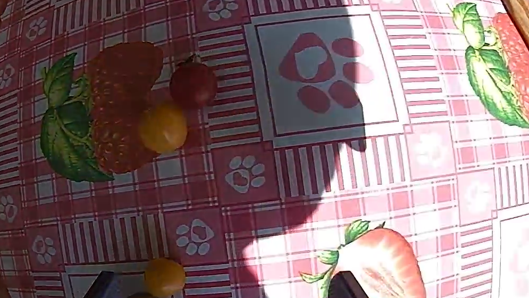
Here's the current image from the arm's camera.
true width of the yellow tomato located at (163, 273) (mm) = 20
